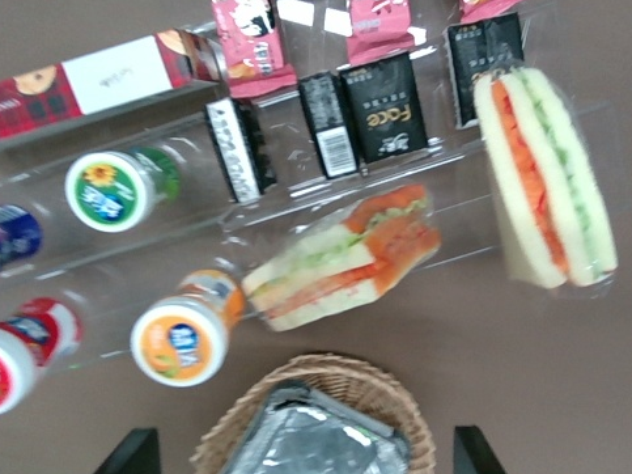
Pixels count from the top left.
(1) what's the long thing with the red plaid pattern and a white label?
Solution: a box with cookies pictured on it
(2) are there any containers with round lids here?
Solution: yes, there are several
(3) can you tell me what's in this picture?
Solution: packaged sandwiches, round-lidded containers, pink and black packets and a plaid box sit around clear plastic trays on a brown surface, with a silvery package in a woven basket at the bottom.
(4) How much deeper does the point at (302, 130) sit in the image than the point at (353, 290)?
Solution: 6.5 in
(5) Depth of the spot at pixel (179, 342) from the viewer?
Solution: 12.0 in
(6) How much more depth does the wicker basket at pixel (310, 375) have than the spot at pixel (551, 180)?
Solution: 8.6 in
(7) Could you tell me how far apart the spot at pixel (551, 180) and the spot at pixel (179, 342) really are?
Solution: 9.4 in
